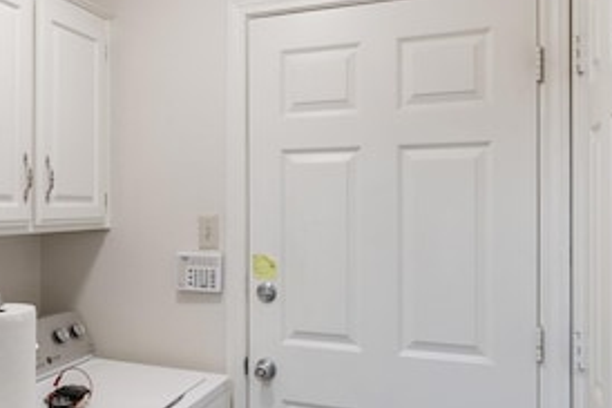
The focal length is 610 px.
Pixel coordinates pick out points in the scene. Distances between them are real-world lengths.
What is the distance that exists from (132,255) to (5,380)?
102cm

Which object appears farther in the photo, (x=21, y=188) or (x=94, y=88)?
(x=94, y=88)

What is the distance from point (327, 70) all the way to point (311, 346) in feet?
2.93

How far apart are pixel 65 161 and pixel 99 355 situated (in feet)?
2.50

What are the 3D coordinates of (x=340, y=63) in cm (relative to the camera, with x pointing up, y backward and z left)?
(44, -202, -9)

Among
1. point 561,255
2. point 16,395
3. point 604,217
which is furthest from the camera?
point 561,255

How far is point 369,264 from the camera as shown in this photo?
6.48 feet

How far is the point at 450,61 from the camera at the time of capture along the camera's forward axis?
1.95 metres

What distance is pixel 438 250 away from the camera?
6.35 feet

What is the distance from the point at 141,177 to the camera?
2.17 m

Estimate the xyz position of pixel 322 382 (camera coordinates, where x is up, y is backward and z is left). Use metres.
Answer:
(-0.58, -2.00, -0.04)

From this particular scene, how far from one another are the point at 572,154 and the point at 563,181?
75mm

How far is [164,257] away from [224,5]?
0.90 metres

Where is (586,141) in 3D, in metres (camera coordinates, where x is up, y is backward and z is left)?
(0.15, -1.75, -0.68)

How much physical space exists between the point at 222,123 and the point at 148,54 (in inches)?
15.6

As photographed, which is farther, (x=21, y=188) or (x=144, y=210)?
(x=144, y=210)

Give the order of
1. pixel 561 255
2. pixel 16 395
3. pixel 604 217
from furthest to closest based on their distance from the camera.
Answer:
pixel 561 255 > pixel 604 217 > pixel 16 395

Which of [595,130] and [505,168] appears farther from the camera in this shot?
[505,168]

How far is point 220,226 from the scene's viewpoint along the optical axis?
210 cm

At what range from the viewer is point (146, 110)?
2.17m

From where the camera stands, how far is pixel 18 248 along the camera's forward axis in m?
2.17

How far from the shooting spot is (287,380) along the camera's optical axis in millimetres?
2027

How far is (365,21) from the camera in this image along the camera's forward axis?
2005mm
